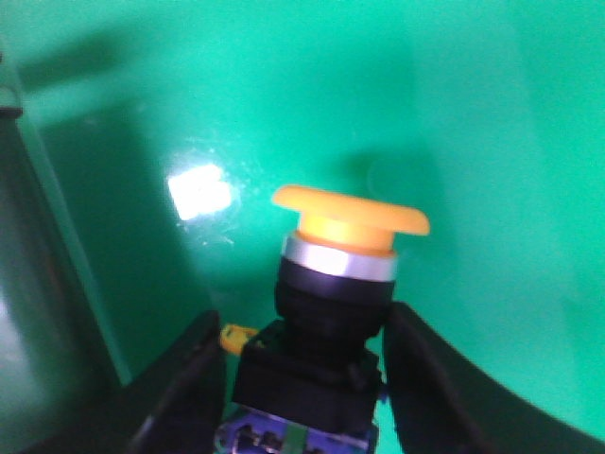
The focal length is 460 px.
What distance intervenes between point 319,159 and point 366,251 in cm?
6.5

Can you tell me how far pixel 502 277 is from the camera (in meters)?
0.172

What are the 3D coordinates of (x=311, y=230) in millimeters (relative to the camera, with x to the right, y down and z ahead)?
(3, 3, 107)

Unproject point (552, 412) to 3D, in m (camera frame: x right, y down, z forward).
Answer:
(0.097, 0.076, 0.181)

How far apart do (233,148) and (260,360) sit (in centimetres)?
8.2

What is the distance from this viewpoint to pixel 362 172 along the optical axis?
0.537ft

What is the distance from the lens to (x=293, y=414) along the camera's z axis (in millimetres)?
96

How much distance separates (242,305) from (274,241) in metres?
0.026

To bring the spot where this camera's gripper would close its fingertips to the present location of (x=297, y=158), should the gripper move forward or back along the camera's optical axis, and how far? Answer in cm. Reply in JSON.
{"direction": "forward", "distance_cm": 4.5}

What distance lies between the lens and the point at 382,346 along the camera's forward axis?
0.091 metres

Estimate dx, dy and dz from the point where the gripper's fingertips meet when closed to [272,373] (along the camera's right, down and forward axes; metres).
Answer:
(-0.009, 0.001, -0.018)

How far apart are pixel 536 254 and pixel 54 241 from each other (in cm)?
15.7

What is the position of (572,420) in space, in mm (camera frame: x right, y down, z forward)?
(106, 79, 182)

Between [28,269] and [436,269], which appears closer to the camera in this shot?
[28,269]

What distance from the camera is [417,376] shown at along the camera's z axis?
8.0cm

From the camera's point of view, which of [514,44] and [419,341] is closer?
[419,341]

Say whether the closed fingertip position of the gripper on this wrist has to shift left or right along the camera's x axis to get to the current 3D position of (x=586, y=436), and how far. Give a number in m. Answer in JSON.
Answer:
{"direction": "right", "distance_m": 0.036}

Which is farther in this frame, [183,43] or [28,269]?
[183,43]

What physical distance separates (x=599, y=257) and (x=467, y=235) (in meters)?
0.051

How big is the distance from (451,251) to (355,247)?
0.260ft

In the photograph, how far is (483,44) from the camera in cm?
16.1

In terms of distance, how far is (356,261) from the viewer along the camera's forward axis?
0.331 feet

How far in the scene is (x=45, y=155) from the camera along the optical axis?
15.5 cm

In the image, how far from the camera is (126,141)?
0.514 feet

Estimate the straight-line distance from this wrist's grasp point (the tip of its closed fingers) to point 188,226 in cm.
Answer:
6.8
